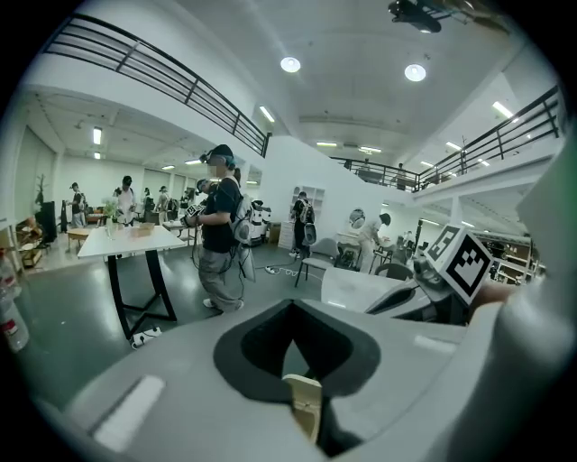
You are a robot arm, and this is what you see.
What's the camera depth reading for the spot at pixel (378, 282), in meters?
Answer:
0.78 metres
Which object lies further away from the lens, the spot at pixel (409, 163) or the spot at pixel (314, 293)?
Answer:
the spot at pixel (409, 163)
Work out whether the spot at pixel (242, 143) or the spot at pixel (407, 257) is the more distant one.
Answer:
the spot at pixel (407, 257)
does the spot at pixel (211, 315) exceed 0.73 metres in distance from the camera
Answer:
yes
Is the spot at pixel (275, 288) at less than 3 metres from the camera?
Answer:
yes
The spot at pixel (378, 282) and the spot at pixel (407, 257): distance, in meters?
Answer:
5.82 metres
